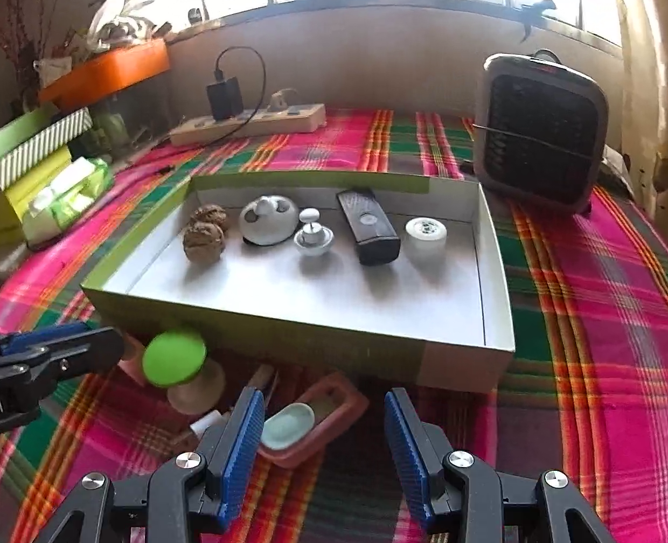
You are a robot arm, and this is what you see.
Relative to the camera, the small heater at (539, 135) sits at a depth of 21.5cm.
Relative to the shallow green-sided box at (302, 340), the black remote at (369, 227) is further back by 6.5cm.
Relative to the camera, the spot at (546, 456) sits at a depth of 10.9cm.
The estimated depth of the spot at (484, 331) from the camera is 16.2cm.
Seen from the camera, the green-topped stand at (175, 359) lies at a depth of 13.1cm.
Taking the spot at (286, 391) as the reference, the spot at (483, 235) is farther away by 4.5cm.
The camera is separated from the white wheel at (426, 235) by 19.8cm.
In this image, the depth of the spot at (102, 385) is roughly 15.3cm.
